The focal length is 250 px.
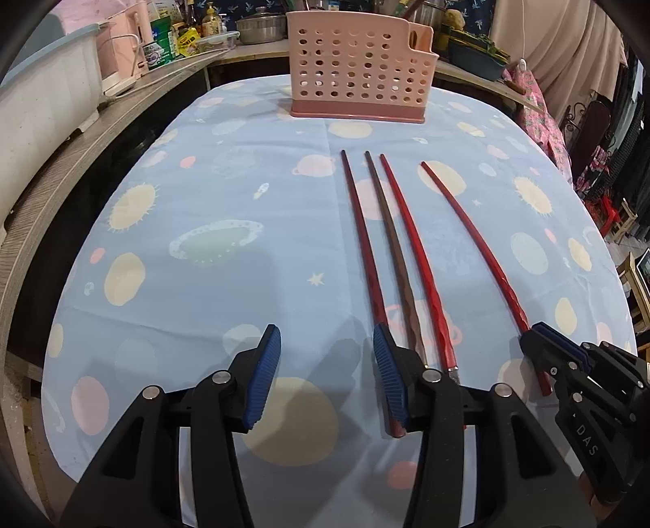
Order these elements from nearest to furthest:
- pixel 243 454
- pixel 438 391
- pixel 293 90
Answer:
pixel 438 391 < pixel 243 454 < pixel 293 90

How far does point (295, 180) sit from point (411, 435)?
206mm

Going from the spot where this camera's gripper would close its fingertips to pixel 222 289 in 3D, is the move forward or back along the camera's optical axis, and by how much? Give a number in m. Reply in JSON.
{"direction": "forward", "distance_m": 0.020}

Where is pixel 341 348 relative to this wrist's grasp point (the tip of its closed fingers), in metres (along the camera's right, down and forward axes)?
(0.009, 0.013, 0.003)

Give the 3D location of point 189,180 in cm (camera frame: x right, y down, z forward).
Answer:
(-13.4, -8.1, 21.0)

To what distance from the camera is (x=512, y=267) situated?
16.3cm

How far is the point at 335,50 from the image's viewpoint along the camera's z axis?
0.676 feet

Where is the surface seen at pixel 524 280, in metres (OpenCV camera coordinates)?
(0.163, 0.014, 0.157)

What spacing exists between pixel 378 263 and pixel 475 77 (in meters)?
0.823

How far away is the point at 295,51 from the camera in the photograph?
209 mm

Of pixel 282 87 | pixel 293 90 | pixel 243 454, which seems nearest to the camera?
pixel 243 454

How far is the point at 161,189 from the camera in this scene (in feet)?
0.671

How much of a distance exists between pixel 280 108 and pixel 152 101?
212 mm

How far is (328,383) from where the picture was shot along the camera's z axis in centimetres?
12.3

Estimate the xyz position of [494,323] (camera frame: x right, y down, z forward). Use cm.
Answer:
(11.5, 4.1, 13.9)

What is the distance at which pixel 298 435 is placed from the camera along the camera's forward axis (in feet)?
0.349

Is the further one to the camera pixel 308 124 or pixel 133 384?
pixel 308 124

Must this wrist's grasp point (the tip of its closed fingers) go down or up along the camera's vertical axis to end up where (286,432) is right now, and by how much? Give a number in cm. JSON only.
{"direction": "down", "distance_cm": 5.3}

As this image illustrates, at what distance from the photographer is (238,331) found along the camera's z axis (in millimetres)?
136

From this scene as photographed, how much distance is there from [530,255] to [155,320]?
30.5cm

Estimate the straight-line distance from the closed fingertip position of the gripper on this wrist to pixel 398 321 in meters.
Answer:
0.045

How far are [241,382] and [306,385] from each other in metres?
0.055

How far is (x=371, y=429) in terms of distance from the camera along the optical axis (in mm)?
108

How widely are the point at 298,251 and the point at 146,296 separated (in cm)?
11.7

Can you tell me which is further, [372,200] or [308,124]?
[308,124]

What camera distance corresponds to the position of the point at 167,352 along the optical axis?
0.125 meters

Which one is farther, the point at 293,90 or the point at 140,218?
the point at 293,90
